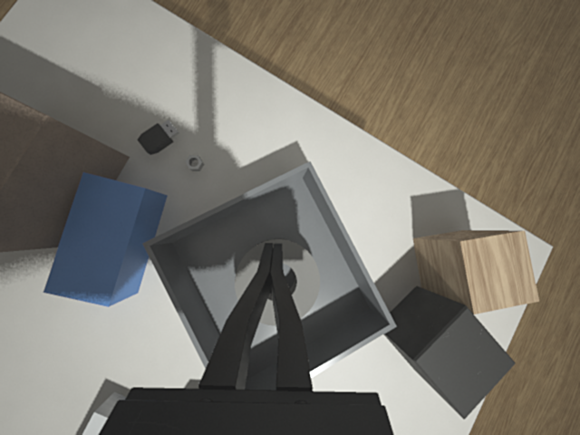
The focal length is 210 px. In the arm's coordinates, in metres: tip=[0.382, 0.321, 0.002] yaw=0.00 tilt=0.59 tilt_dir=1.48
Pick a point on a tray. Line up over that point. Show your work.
Tray: at (227, 239)
Spot straight below the gripper: (273, 252)
Offset right in the image ~ -0.042 m
Offset up in the image ~ 0.009 m
Image right, in the arm's axes = (cos(yaw), sin(yaw)) = (cos(0.00), sin(0.00)) = (1.000, 0.000)
Image up, in the arm's axes = (-sin(yaw), cos(yaw)) = (0.000, 1.000)
Move = offset right * image right + offset up * image up = -0.042 * (1.000, 0.000) + 0.009 * (0.000, 1.000) = (-0.042, 0.009) m
Goal = tip + move = (0.382, 0.321) + (-0.042, 0.009) = (0.340, 0.330) m
Distance to move = sqrt((-0.042)**2 + 0.009**2) = 0.043 m
Already lined up (within 0.02 m)? 0.043 >= 0.02, so no
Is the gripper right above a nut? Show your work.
Nut: at (191, 160)
Spot straight below the gripper: (273, 252)
Offset right in the image ~ -0.079 m
Offset up in the image ~ 0.080 m
Image right, in the arm's axes = (cos(yaw), sin(yaw)) = (cos(0.00), sin(0.00)) = (1.000, 0.000)
Image up, in the arm's axes = (-sin(yaw), cos(yaw)) = (0.000, 1.000)
Move = offset right * image right + offset up * image up = -0.079 * (1.000, 0.000) + 0.080 * (0.000, 1.000) = (-0.079, 0.080) m
Goal = tip + move = (0.382, 0.321) + (-0.079, 0.080) = (0.303, 0.401) m
Distance to move = sqrt((-0.079)**2 + 0.080**2) = 0.112 m
Lined up (within 0.02 m)? 0.112 >= 0.02, so no
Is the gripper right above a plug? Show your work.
Plug: at (158, 137)
Spot straight below the gripper: (273, 252)
Offset right in the image ~ -0.107 m
Offset up in the image ~ 0.098 m
Image right, in the arm's axes = (cos(yaw), sin(yaw)) = (cos(0.00), sin(0.00)) = (1.000, 0.000)
Image up, in the arm's axes = (-sin(yaw), cos(yaw)) = (0.000, 1.000)
Move = offset right * image right + offset up * image up = -0.107 * (1.000, 0.000) + 0.098 * (0.000, 1.000) = (-0.107, 0.098) m
Goal = tip + move = (0.382, 0.321) + (-0.107, 0.098) = (0.275, 0.419) m
Distance to move = sqrt((-0.107)**2 + 0.098**2) = 0.145 m
Lined up (within 0.02 m)? 0.145 >= 0.02, so no
